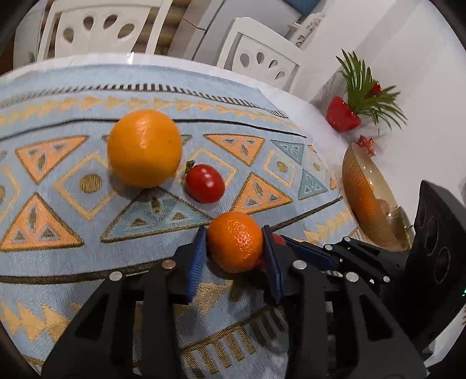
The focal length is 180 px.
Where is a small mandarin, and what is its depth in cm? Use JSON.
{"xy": [235, 241], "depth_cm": 10.0}
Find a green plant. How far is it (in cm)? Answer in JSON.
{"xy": [359, 92], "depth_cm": 48.2}
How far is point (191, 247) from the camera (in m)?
0.094
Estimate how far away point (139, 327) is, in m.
0.071
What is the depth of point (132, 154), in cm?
9.3
